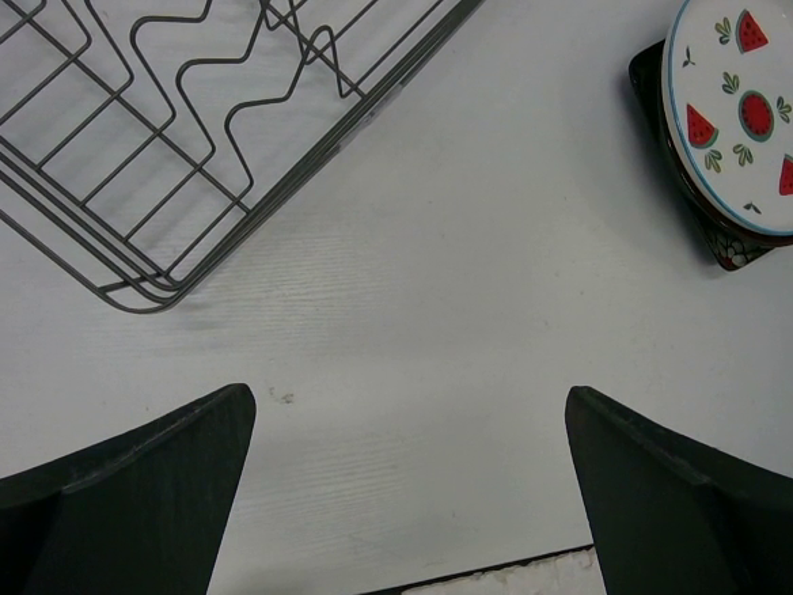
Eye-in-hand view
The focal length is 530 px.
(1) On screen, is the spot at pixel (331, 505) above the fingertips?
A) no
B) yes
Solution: A) no
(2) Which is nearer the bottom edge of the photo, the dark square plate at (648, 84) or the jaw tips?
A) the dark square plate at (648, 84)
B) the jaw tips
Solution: B) the jaw tips
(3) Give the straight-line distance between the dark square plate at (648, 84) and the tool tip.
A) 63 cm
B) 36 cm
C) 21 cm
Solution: B) 36 cm
